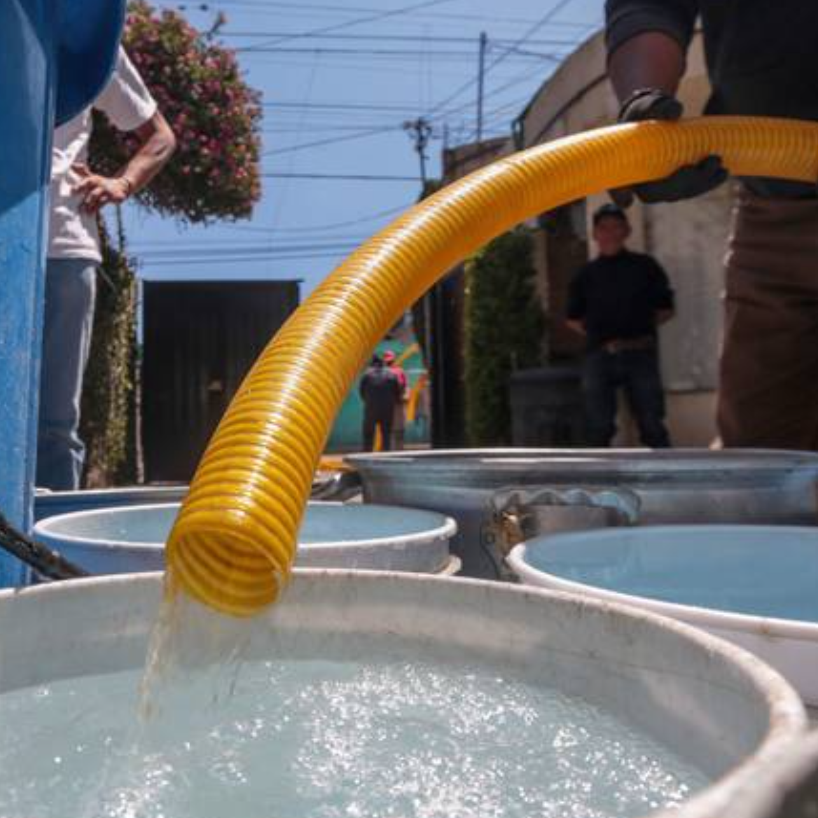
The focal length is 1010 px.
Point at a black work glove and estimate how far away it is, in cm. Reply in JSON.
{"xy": [683, 175], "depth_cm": 110.8}
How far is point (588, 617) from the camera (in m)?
0.573
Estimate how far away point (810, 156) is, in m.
1.092
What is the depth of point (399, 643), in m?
0.649
